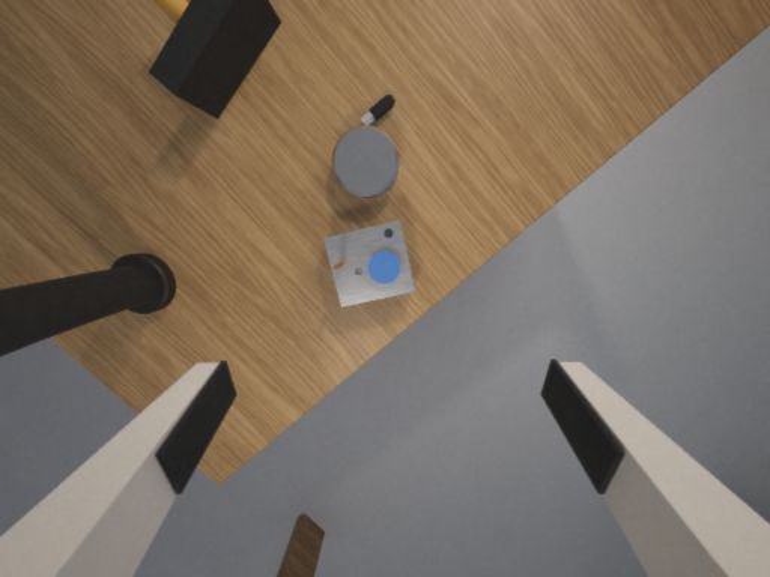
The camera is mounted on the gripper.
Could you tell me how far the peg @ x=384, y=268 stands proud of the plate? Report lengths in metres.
0.009
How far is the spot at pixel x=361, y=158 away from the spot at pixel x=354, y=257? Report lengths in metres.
0.124
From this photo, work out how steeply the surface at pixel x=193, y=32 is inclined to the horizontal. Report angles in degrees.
0
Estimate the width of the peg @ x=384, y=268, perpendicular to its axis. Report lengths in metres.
0.041
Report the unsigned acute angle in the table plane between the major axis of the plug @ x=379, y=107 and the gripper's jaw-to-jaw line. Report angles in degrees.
37
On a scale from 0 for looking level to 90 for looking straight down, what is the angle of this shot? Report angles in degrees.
77
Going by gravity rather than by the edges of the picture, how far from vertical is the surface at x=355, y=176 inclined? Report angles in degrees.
90
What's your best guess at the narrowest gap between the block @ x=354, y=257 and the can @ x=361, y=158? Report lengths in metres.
0.037
